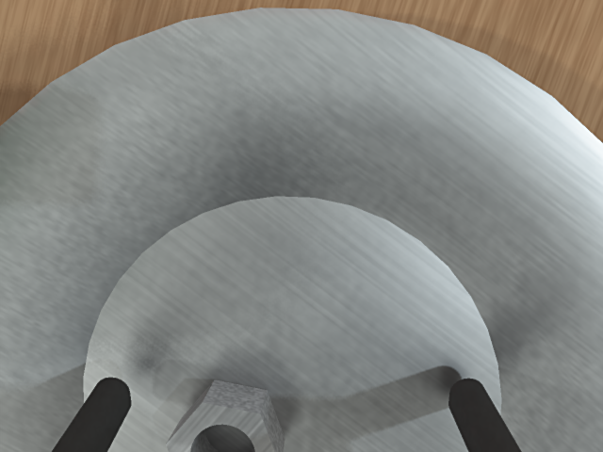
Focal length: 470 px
<question>Which one's nearer to the gripper jaws — the plate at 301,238 or the nut?</question>
<answer>The nut</answer>
<question>Looking at this frame, should the TCP go left to align with the surface at 172,167?</question>
<answer>Yep</answer>
<question>In order to align with the surface at 206,285, should the arm translate left or right?</question>
<answer>Left</answer>
<question>I'm aiming for the surface at 10,319: left or right from here?</question>
<answer>Left</answer>
